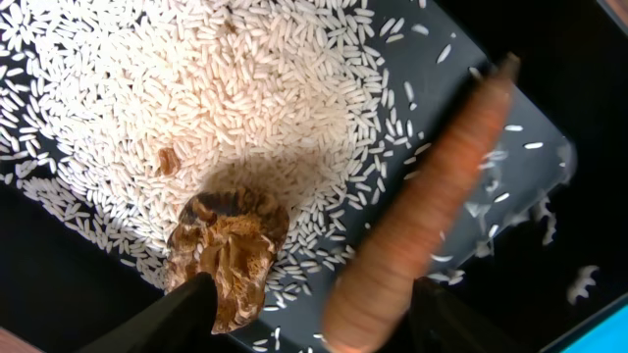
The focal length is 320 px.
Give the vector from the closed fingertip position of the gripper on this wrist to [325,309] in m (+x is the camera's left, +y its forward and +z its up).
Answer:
(-0.006, 0.048, -0.026)

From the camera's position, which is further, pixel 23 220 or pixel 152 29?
pixel 23 220

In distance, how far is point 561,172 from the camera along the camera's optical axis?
121 millimetres

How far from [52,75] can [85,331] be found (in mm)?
99

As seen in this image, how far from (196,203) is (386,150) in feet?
0.24

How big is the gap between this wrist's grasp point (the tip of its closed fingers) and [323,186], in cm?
4.4

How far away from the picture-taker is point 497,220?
0.13 metres

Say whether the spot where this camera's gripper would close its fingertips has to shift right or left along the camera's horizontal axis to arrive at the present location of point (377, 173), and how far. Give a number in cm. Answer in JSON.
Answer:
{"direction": "right", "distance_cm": 2.5}

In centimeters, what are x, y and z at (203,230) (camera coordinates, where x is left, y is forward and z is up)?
(4.1, 11.6, -2.0)

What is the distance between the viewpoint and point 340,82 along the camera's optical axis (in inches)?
4.52

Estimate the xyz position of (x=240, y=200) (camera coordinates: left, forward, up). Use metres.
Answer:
(0.028, 0.121, -0.009)

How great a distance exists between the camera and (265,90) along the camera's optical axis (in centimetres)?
11.6

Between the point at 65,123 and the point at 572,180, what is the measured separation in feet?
0.66

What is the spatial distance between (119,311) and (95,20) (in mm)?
117

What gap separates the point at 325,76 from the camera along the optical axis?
0.11 metres

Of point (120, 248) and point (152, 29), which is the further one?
point (120, 248)

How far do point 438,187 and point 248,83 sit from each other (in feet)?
0.25

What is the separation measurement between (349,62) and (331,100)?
0.58 inches

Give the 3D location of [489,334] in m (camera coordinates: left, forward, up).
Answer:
(-0.034, 0.061, -0.030)

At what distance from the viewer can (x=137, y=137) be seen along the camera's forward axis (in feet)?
0.41

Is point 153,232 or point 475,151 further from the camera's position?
point 153,232

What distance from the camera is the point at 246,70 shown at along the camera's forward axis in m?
0.11

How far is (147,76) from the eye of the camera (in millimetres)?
118

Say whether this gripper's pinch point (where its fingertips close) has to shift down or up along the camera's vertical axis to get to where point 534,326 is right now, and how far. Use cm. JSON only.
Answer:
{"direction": "down", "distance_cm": 3.0}

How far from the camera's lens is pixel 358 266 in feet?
0.43
